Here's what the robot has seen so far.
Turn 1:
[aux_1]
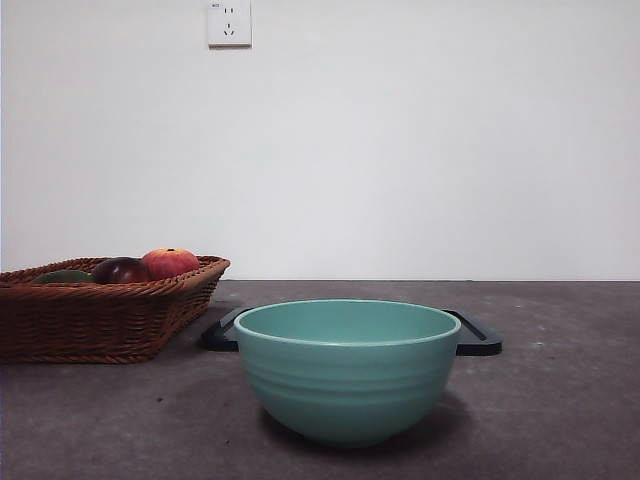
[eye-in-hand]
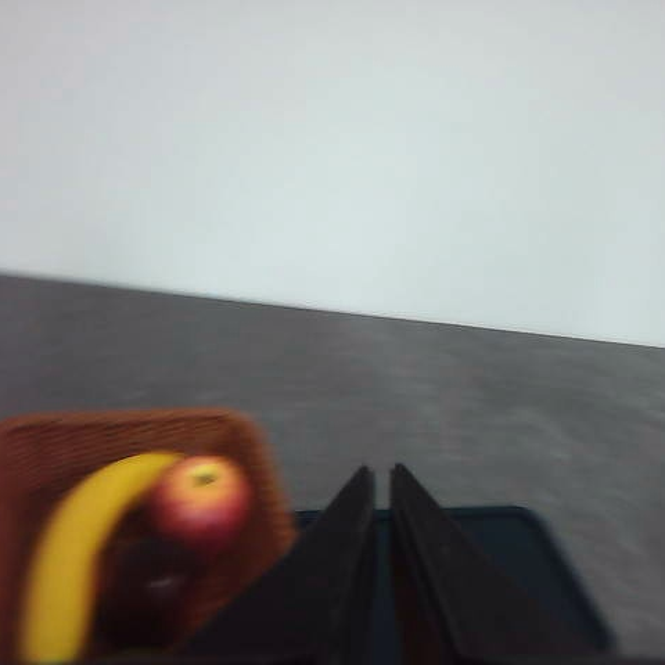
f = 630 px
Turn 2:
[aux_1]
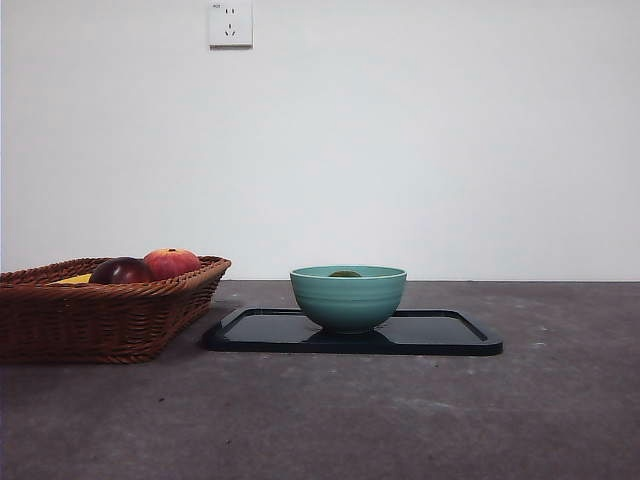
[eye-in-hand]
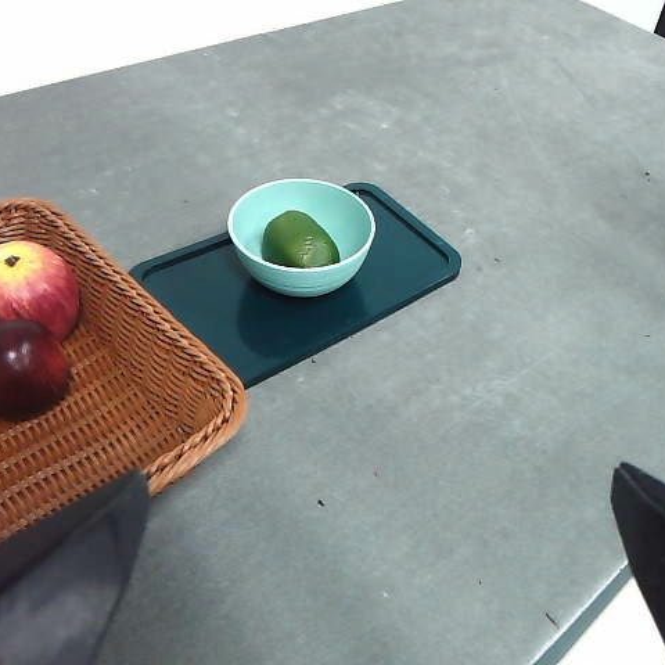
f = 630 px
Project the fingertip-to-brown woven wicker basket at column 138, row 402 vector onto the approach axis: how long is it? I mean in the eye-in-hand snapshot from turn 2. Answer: 11.7 inches
